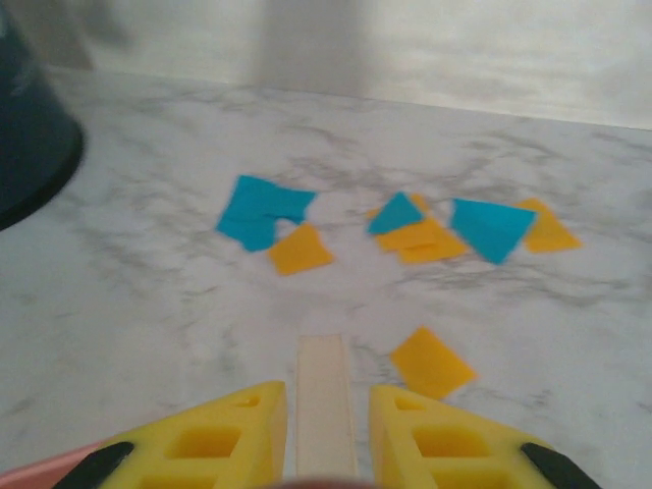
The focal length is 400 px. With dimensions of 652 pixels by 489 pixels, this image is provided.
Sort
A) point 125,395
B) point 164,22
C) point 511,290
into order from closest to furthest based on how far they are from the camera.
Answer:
1. point 125,395
2. point 511,290
3. point 164,22

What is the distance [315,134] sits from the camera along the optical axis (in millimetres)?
471

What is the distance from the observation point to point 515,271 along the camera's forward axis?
0.35 m

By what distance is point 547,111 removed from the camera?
480 mm

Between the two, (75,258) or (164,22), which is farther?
(164,22)

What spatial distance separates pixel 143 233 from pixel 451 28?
383 millimetres

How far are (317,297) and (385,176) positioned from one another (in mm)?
163

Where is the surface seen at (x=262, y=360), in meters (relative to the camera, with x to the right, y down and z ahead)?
(-0.049, 0.086, 0.308)

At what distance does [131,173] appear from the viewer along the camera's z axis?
1.422ft

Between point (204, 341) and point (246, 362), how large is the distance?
0.127 ft

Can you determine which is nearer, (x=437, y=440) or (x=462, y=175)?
(x=437, y=440)

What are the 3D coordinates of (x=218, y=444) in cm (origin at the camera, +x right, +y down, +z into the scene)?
(-1.9, 3.5, 7.1)

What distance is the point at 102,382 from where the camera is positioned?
29.8cm

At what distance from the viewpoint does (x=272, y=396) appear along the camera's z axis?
0.08 meters

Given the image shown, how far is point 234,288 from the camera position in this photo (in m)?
0.35

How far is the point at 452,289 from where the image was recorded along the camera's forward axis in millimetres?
344

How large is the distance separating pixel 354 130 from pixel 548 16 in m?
0.23

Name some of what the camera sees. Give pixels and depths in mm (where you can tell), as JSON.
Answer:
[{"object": "cream brush handle", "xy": [326, 391]}, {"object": "paper scraps", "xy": [260, 211], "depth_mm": 398}]
